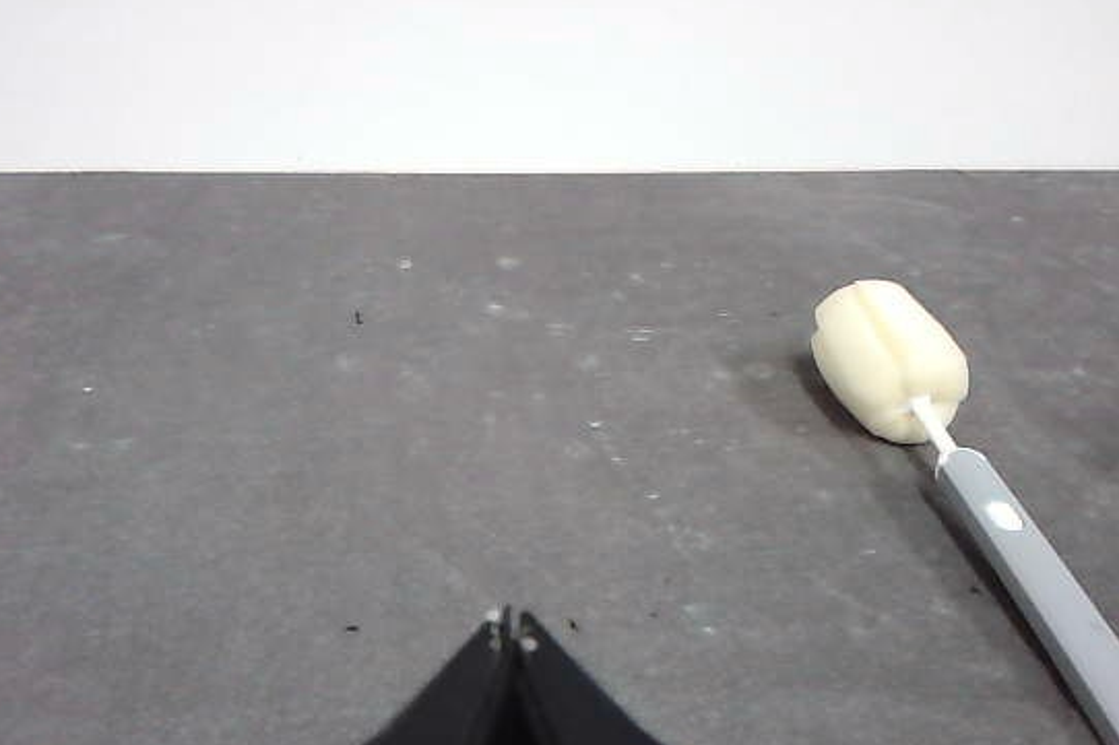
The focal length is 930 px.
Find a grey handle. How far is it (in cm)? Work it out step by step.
Position in the image: (1107, 682)
Edge pixels: (1041, 641), (1095, 607)
Apparent size = √((1095 − 1041)² + (641 − 607)²) = 64 px
True size ≈ 2.0 cm
Distance from the camera = focal length × true size / apparent size = 930 × 2.0 / 64 = 29.1 cm
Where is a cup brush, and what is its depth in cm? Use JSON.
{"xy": [897, 370], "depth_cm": 39.9}
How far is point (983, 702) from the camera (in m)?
0.29
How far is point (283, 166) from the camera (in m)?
0.73
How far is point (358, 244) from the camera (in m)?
0.61
